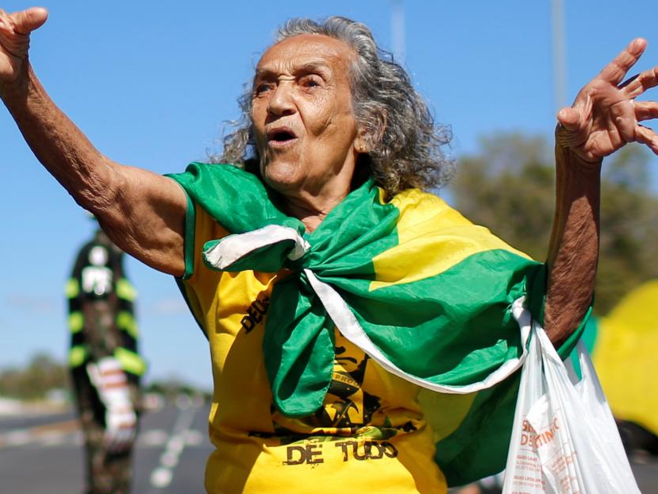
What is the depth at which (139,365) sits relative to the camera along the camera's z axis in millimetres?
8506

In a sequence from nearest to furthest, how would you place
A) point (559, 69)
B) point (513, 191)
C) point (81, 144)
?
point (81, 144) → point (559, 69) → point (513, 191)

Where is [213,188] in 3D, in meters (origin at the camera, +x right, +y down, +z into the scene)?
(-0.26, -0.13, 3.52)

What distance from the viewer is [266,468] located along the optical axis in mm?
3533

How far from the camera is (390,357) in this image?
3.51 meters

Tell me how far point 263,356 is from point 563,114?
2.84 ft

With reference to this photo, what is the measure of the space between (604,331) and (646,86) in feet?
27.6

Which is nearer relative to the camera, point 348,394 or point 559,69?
point 348,394

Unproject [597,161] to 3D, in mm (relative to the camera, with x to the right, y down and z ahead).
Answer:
(595, -196, 3664)

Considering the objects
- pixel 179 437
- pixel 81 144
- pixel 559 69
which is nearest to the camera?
pixel 81 144

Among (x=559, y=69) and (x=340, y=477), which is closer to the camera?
(x=340, y=477)

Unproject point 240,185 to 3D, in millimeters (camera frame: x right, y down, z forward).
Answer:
(-198, -138, 3545)

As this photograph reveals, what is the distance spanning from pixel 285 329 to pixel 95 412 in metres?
5.11

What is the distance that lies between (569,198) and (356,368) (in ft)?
2.12

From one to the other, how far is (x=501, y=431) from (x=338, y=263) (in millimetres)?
635

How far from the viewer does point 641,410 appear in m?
9.05

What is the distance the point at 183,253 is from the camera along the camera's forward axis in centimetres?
361

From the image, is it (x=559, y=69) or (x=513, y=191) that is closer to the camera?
(x=559, y=69)

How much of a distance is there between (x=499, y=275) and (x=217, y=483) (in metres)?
0.80

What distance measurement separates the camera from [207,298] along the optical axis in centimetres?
366

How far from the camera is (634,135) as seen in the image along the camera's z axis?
11.8 feet

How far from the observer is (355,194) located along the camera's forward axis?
12.1ft

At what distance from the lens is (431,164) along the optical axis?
3.98 m
